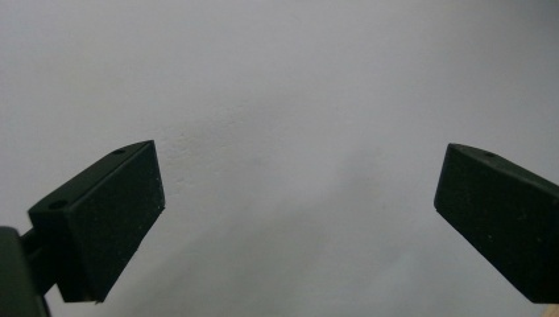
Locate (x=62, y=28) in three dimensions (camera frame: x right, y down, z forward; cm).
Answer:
(-15.1, -9.0, 19.7)

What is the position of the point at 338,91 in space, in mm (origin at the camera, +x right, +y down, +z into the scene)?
(37, -42, 179)

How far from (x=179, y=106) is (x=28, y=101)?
0.286 feet

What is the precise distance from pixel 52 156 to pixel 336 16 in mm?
207

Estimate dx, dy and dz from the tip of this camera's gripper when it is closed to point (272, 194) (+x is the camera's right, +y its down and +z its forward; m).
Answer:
(-0.014, 0.016, 0.032)

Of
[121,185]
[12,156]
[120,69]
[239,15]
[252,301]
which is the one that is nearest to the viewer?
[121,185]

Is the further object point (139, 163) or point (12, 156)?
point (12, 156)

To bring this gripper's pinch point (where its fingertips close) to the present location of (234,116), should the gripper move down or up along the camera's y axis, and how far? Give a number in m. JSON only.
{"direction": "up", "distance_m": 0.026}

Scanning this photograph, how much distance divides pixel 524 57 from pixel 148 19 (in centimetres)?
27.2

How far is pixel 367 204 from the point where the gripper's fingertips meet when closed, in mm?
51

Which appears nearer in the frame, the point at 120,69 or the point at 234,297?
the point at 234,297

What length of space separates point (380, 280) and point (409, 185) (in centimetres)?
5.2

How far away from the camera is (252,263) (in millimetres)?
127

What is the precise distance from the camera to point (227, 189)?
144mm

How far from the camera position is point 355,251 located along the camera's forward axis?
132 millimetres

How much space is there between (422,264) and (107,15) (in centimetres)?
25.6

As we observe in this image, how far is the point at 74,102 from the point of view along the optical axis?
0.545ft

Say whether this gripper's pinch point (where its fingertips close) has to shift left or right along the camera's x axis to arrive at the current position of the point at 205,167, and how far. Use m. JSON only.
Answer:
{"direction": "left", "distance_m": 0.049}

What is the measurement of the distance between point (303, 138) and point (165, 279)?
0.319 ft

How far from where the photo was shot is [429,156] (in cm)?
15.9

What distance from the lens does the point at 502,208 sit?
68 millimetres

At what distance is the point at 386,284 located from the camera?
0.12 m

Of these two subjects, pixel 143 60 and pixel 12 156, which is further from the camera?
pixel 143 60

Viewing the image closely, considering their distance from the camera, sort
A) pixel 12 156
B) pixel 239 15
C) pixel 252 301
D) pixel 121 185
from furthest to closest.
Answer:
pixel 239 15
pixel 12 156
pixel 252 301
pixel 121 185

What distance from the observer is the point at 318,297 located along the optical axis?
122mm

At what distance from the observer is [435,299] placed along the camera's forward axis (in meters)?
0.12

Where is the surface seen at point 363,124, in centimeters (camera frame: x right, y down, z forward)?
(4.9, -2.0, 16.7)
